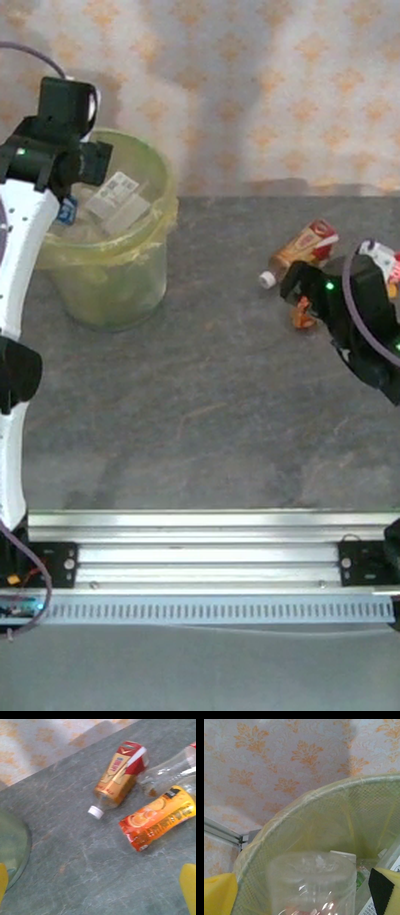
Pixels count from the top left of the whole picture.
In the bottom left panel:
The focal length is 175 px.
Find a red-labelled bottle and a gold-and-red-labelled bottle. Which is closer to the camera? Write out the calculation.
Red-labelled bottle: at (189, 760), depth ≈ 31.6 cm
Gold-and-red-labelled bottle: at (120, 774), depth ≈ 35.9 cm
Depths: 31.6 < 35.9
Closer to the camera: red-labelled bottle
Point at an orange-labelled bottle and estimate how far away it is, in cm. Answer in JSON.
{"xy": [158, 819], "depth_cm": 28.6}
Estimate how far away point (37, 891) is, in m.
0.381
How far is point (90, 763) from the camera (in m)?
0.499
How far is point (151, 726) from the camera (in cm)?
46.9
